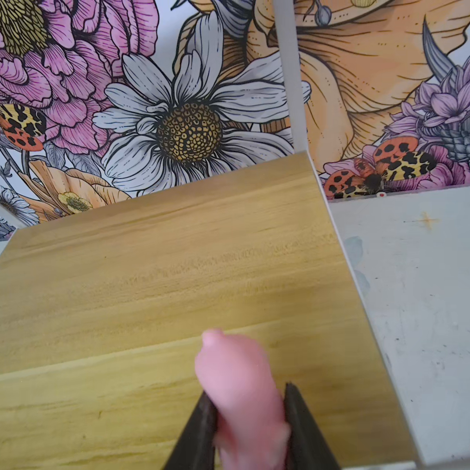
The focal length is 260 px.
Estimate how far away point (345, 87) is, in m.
0.309
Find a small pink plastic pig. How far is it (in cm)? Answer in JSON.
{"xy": [232, 367], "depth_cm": 8.5}
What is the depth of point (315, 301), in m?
0.142
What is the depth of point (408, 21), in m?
0.259
